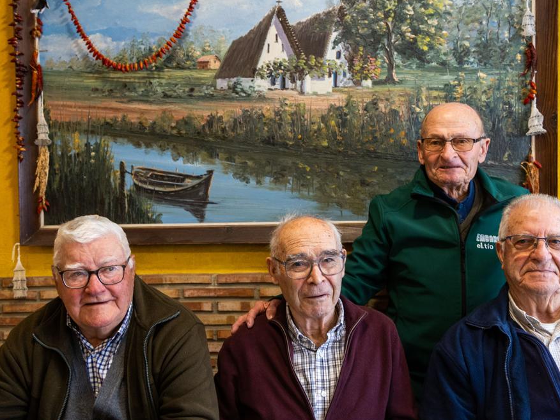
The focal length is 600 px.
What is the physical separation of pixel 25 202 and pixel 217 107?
1.03 metres

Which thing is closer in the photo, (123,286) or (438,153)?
(123,286)

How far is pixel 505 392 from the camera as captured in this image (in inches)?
66.7

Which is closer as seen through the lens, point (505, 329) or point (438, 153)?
point (505, 329)

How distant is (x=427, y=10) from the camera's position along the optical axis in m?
2.65

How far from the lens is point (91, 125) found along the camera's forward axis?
290cm

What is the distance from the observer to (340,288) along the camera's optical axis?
6.59 ft

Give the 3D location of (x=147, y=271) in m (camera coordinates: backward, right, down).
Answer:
(-2.89, -0.63, 0.29)

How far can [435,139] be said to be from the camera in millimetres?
2246

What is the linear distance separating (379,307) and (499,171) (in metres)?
0.79

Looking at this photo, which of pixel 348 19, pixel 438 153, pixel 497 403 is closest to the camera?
pixel 497 403

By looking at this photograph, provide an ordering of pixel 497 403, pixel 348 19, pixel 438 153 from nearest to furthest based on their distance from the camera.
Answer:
pixel 497 403
pixel 438 153
pixel 348 19

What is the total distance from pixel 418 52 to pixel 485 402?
1557 millimetres

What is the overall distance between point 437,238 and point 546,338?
580 mm

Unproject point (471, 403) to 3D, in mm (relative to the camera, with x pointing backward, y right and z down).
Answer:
(-1741, 560, 567)

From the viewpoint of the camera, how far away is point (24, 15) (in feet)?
9.64

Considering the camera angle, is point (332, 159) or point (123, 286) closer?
point (123, 286)

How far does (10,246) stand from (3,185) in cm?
30

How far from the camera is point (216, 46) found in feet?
9.26

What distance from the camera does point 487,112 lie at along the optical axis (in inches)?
103

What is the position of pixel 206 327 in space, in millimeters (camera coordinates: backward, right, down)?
(-2823, -343, 552)

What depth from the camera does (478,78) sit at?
2.62 meters

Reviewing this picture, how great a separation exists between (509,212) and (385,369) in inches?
24.9
